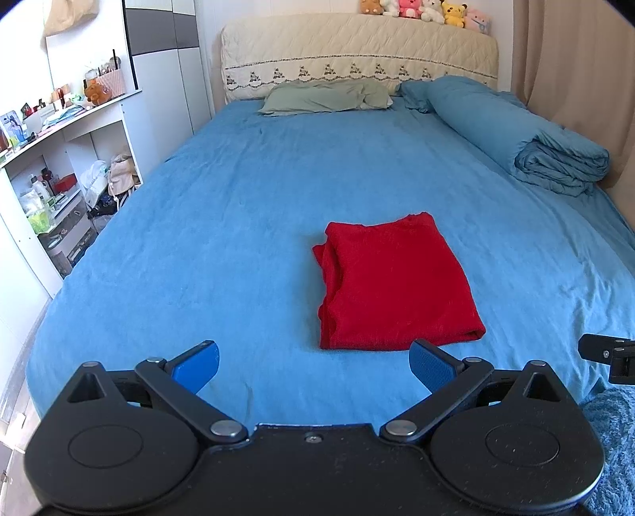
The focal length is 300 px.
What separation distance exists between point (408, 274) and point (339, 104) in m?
1.197

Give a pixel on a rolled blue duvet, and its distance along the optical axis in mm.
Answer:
[516, 131], 644 mm

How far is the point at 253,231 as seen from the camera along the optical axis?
55.1 centimetres

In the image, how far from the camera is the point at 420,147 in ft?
2.882

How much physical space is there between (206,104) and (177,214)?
1.497m

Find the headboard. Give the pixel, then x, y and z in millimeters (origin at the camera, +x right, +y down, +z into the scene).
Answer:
(357, 51), at (258, -1344, 1374)

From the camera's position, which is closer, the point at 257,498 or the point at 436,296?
the point at 257,498

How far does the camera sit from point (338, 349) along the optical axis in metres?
0.349

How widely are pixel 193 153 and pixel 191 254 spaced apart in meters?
0.604

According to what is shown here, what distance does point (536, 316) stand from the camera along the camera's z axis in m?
0.363

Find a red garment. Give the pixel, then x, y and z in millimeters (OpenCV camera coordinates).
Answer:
(393, 285), at (108, 12, 394)

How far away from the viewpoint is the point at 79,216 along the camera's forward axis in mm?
965

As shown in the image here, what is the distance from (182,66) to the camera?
125.1 centimetres

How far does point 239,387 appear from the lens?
1.027 ft

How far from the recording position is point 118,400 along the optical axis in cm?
6.3

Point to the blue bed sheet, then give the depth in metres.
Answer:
(238, 222), 0.581 metres

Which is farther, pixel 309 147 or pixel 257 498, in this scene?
pixel 309 147

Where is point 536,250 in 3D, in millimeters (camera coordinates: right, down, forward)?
(454, -54, 480)

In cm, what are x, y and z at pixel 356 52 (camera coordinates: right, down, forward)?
(25.1, -133.3, 138.0)

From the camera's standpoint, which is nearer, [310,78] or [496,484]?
[496,484]

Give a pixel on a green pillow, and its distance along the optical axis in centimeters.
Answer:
[325,97], 126.9 centimeters

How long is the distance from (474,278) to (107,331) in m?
0.584
